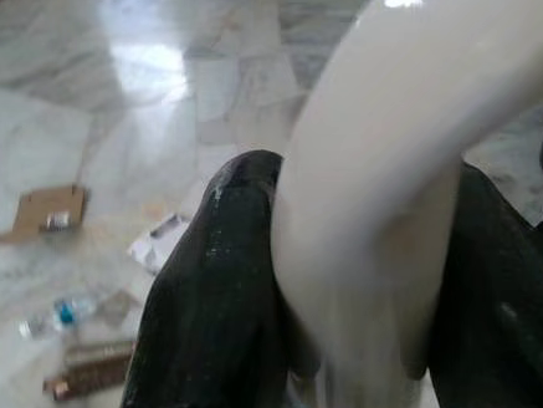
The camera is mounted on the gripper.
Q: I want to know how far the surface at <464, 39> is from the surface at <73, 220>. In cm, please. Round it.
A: 117
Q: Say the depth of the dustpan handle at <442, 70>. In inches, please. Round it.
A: 3
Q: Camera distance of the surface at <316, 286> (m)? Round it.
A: 0.06
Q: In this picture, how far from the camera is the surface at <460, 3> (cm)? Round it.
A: 7
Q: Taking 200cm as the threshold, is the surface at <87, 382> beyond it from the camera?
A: no
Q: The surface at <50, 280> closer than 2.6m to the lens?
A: yes
